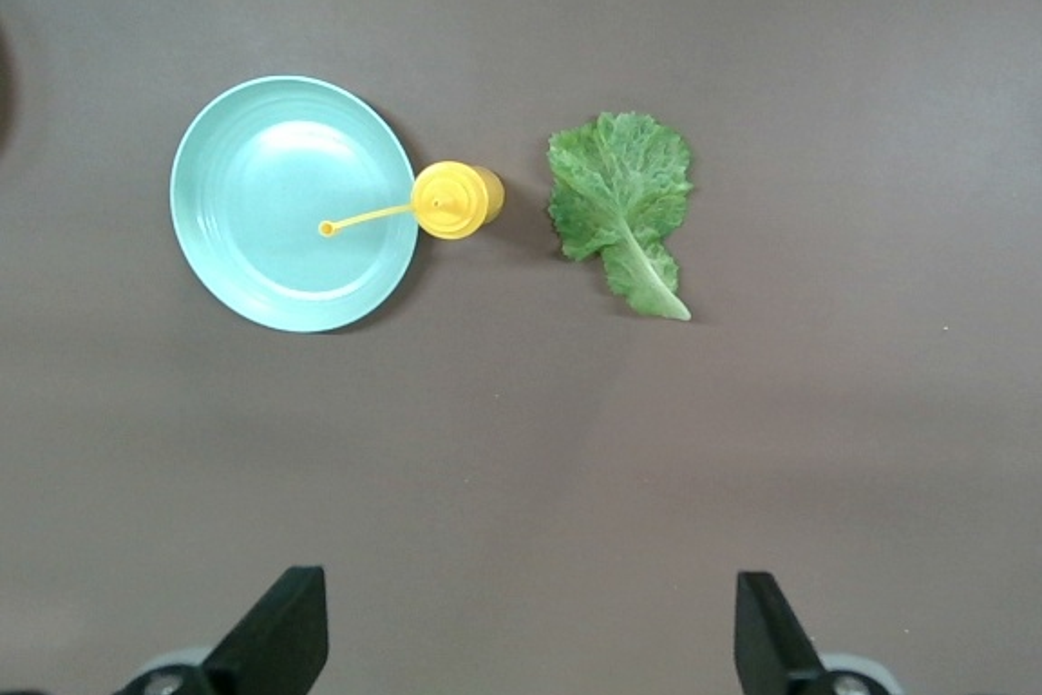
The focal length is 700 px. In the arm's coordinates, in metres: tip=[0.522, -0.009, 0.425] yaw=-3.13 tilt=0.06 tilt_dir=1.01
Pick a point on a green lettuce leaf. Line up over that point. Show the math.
Green lettuce leaf: pixel (621, 189)
Where the gripper would land: (581, 319)
Gap right in the image ≈ 0.033 m
Gap up in the image ≈ 0.106 m
Image right, in the arm's axes = (cos(yaw), sin(yaw)) = (cos(-3.13), sin(-3.13)) = (-1.000, -0.012)
Image up, in the arm's axes = (-sin(yaw), cos(yaw)) = (0.012, -1.000)
Move = gap right × image right + gap up × image up = 0.033 × (-1.000, -0.012) + 0.106 × (0.012, -1.000) = (-0.032, -0.106) m
New position = tip + move = (0.522, -0.009) + (-0.032, -0.106) = (0.490, -0.115) m
Distance to move = √((-0.032)² + (-0.106)²) = 0.111 m
Lined up before the move (within 0.02 m)? 0.111 ≥ 0.02, so no
